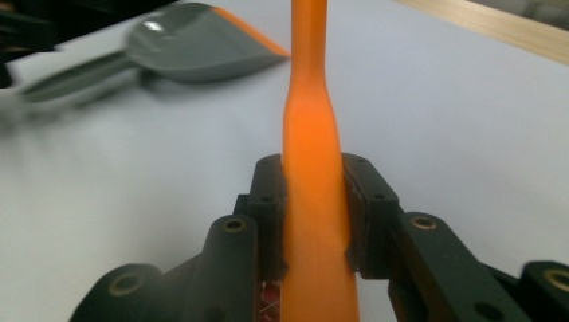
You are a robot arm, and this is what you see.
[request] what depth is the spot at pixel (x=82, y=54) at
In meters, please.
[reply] 0.388
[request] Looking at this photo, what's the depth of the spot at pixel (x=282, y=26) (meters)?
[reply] 0.373
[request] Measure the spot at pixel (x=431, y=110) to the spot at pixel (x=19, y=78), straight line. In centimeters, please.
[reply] 48.1
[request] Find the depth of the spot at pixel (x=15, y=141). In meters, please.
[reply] 0.290
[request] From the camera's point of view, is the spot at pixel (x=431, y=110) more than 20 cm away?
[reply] Yes
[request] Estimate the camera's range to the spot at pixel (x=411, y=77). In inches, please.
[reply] 11.1
